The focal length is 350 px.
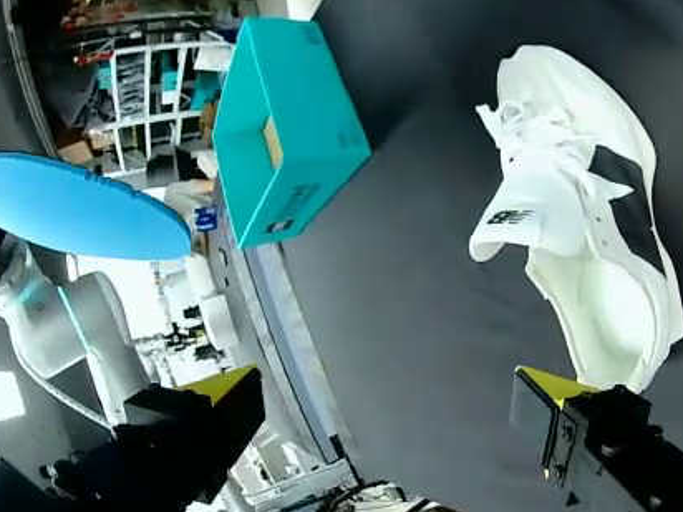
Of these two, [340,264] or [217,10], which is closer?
[340,264]

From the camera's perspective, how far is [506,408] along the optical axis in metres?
0.379

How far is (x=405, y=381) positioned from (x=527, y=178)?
1.508ft

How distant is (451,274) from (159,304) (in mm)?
4029

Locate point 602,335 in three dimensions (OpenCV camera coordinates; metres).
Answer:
(0.193, 0.063, 0.203)

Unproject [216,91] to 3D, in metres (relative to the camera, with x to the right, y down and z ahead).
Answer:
(-1.474, -1.823, 3.473)

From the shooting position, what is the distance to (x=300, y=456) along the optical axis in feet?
7.619

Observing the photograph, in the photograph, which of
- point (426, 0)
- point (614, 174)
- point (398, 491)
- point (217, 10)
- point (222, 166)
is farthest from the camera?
point (217, 10)

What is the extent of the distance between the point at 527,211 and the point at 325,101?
15.68 inches

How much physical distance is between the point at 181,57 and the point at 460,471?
3.775 m

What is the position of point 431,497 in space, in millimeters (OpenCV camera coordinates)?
(172, 519, 594)

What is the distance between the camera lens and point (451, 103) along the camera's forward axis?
0.350 metres

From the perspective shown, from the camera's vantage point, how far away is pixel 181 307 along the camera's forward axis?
376.7cm

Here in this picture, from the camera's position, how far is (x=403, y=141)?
43.1 centimetres

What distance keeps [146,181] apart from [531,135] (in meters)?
4.733

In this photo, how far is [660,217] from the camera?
0.190 m

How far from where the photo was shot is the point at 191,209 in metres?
1.881

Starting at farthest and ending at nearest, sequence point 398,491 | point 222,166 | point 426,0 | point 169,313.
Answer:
point 169,313, point 398,491, point 222,166, point 426,0

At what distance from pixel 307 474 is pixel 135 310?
3121 millimetres

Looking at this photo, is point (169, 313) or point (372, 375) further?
point (169, 313)

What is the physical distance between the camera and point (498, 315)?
367 mm

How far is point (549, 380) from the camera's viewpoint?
0.088 meters

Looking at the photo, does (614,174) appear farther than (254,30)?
No
